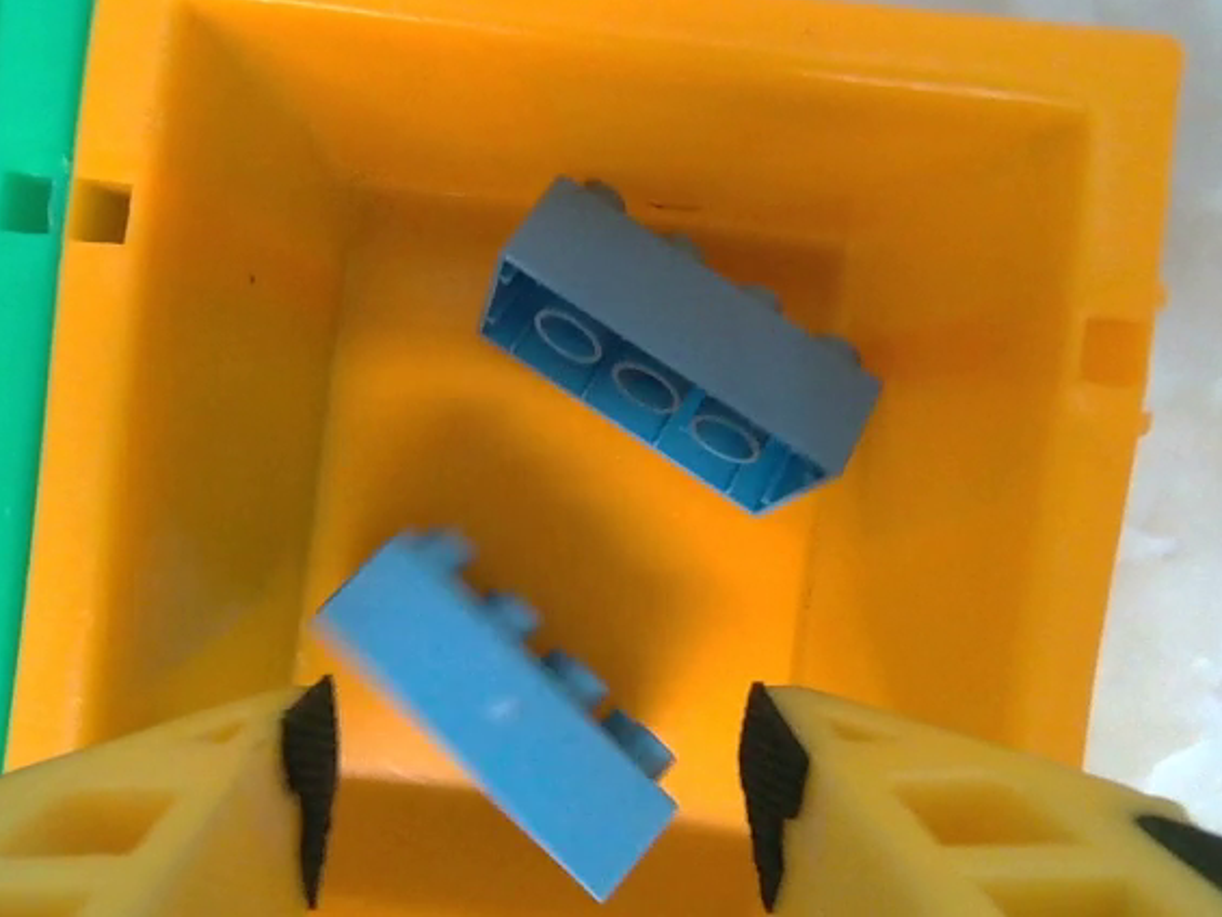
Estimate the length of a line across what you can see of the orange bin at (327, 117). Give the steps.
Actual size ≈ 12.4 cm
Opposite edges: (53, 384), (1119, 522)
Size in pixels = √((1119 − 53)² + (522 − 384)²) = 1075 px
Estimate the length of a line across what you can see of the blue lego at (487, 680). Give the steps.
Actual size ≈ 6.4 cm
Opposite edges: (369, 563), (652, 843)
Size in pixels = √((652 − 369)² + (843 − 563)²) = 398 px
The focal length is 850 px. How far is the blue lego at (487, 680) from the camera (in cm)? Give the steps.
Depth = focal length × actual size ÷ size in pixels = 850 × 6.4 ÷ 398 = 13.7 cm
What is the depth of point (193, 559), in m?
0.117
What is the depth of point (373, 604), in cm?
13.8
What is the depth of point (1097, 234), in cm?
9.8
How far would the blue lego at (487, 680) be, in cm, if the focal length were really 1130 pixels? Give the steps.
Depth = focal length × actual size ÷ size in pixels = 1130 × 6.4 ÷ 398 = 18.2 cm
